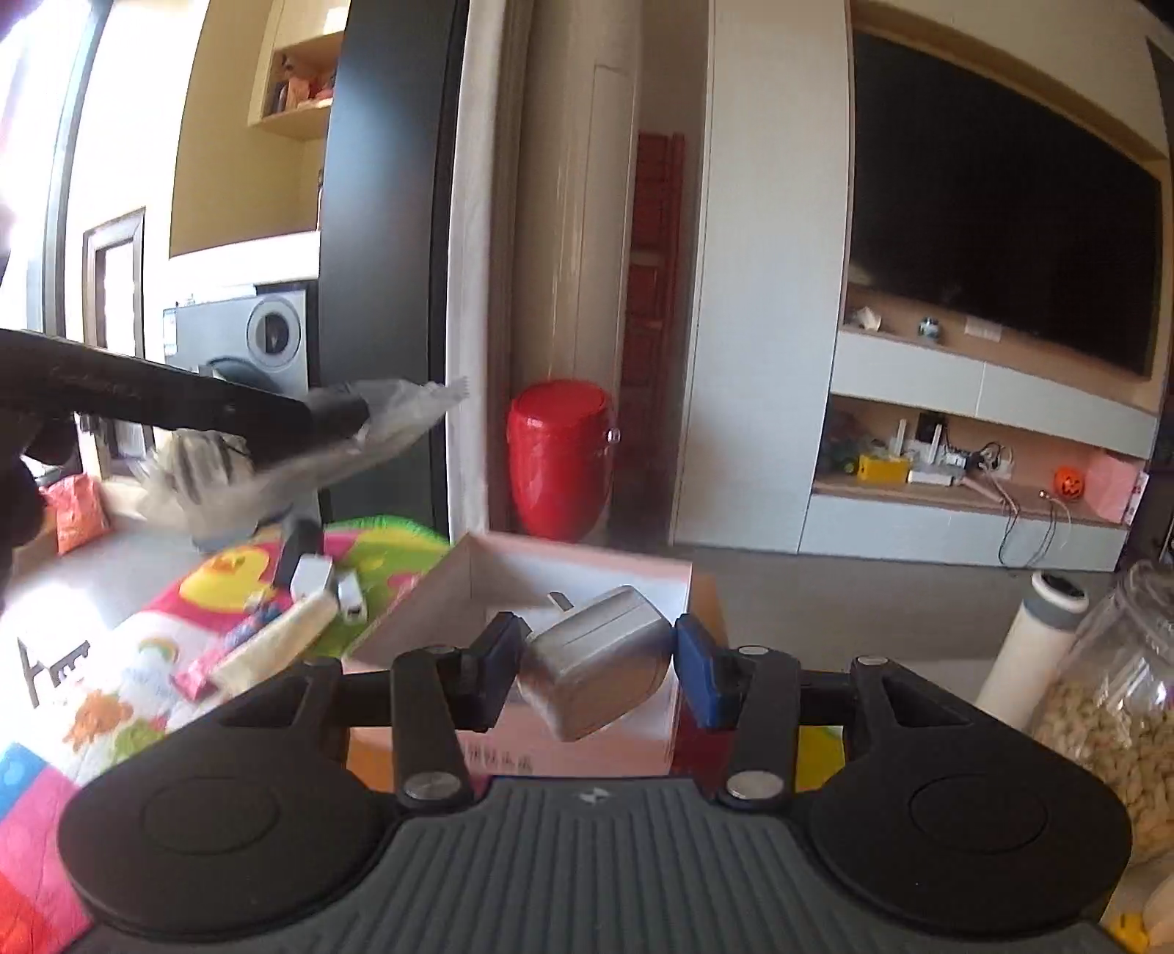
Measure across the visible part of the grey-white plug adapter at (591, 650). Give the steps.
Actual size: about 3.7 cm
Edges: (530, 703), (649, 602)
Size in pixels = sqrt((649 - 530)^2 + (703 - 602)^2) = 156 px
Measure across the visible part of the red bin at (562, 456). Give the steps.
Actual size: about 24.2 cm
Edges: (507, 460), (610, 460)
Size in pixels = 610 - 507 = 103 px
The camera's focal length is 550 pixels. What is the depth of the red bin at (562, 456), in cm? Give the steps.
Depth = focal length * actual size / size in pixels = 550 * 24.2 / 103 = 129.2 cm
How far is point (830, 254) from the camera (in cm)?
140.0
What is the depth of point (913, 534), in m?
1.681
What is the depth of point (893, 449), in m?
1.833
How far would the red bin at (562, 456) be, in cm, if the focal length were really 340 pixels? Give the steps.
Depth = focal length * actual size / size in pixels = 340 * 24.2 / 103 = 79.9 cm
